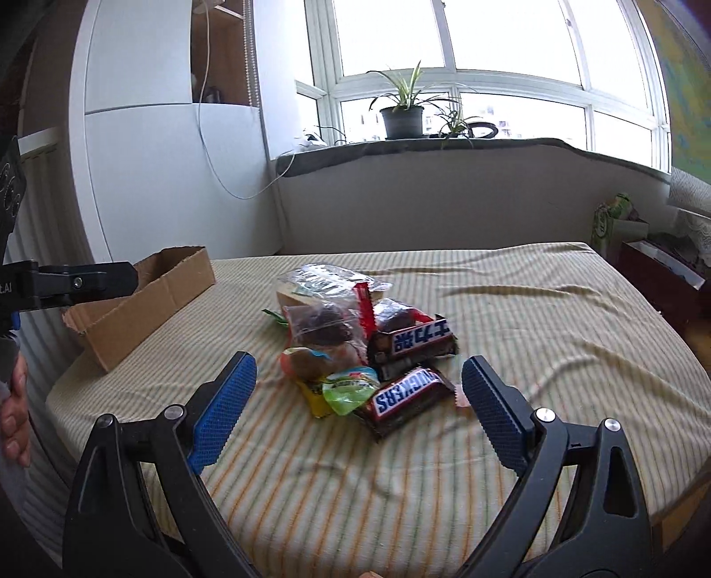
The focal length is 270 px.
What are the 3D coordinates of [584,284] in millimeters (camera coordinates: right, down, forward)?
(288, 5, 258)

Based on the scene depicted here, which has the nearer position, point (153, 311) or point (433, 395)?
point (433, 395)

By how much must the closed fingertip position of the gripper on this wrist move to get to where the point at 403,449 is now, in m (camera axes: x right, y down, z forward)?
(0.028, 0.067, 0.014)

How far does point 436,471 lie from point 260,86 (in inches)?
40.59

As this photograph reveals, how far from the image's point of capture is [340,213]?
846mm

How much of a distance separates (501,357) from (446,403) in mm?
68

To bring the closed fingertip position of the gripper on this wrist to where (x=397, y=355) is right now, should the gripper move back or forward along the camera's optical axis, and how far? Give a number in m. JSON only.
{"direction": "forward", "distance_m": 0.069}

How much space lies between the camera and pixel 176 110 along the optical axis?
435mm

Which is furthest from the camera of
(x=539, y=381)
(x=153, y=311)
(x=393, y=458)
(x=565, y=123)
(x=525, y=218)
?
(x=565, y=123)

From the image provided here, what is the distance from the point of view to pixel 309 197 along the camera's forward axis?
85.0 centimetres

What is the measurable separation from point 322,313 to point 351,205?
0.662 m

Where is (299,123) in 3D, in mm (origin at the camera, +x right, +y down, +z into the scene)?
(-244, -669, 1011)

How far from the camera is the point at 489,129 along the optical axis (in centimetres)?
102.8

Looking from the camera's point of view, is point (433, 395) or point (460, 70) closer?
point (433, 395)

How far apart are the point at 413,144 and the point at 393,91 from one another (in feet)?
2.766

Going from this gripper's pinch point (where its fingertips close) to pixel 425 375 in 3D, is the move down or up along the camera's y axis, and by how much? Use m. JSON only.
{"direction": "down", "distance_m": 0.028}

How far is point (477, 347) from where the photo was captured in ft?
0.716

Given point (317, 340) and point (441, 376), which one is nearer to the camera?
point (441, 376)

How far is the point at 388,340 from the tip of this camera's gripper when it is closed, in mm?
78

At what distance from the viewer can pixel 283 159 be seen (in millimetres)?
809

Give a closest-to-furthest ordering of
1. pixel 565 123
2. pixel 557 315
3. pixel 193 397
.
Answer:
pixel 193 397, pixel 557 315, pixel 565 123

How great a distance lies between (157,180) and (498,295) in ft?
2.104

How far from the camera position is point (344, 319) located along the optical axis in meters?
0.210

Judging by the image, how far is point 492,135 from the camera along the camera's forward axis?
41.41 inches

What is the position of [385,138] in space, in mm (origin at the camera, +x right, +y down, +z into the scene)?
(92, -458, 793)

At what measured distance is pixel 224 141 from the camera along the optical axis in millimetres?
618

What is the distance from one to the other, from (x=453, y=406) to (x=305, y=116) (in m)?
1.456
